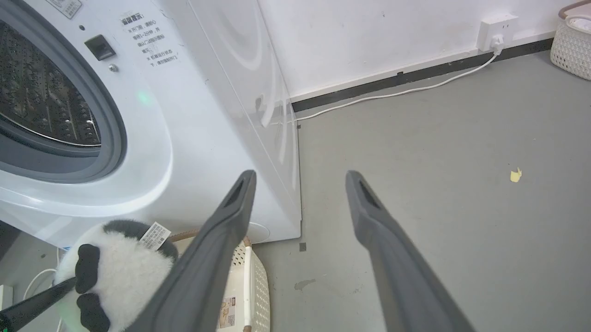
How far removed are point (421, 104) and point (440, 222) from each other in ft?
1.355

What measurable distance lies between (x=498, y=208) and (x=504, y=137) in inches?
8.78

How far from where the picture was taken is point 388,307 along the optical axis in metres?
0.063

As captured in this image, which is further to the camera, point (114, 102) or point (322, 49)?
point (322, 49)

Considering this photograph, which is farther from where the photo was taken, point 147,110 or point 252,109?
point 252,109

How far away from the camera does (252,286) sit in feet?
1.139

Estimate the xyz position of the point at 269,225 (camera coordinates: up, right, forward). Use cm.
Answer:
(-12.9, -4.9, 46.2)

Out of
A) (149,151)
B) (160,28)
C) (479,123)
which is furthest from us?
(479,123)

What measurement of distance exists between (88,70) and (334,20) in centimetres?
62.7

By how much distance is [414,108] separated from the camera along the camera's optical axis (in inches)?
28.26

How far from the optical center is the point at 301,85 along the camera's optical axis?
79.9 cm

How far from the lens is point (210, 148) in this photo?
306 millimetres

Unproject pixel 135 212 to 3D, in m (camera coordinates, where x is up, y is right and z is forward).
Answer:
(-0.095, -0.299, 0.418)

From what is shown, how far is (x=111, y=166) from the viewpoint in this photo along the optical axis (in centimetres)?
35.7

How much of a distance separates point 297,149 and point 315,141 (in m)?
0.074

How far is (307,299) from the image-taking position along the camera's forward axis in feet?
1.468

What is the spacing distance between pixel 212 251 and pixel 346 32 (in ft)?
2.522

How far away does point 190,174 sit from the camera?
34.2 cm

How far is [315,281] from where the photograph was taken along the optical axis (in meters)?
0.466

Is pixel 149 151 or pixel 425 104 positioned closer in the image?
pixel 149 151

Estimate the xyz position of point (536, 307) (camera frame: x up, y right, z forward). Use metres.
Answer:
(-0.238, 0.395, 0.338)

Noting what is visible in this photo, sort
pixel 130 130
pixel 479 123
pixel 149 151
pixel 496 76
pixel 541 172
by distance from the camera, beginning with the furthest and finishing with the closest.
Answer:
pixel 496 76, pixel 479 123, pixel 541 172, pixel 149 151, pixel 130 130

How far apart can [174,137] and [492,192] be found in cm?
63.3
